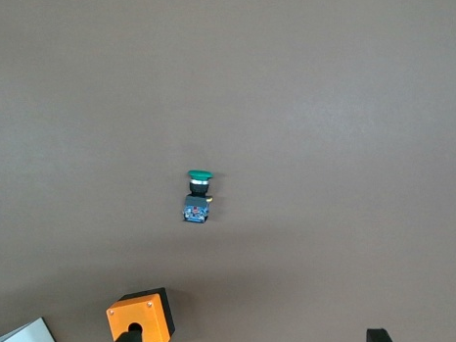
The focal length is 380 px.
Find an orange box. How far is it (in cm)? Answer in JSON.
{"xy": [144, 312], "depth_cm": 55.7}
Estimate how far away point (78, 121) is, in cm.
59.3
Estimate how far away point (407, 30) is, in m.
0.580
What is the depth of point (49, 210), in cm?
60.6
